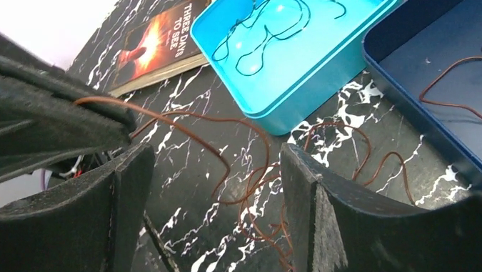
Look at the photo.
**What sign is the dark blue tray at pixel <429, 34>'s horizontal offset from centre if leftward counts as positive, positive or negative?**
Negative

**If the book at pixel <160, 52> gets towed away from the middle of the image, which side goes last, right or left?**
Right

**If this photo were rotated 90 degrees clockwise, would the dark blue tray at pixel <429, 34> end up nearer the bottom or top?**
Bottom

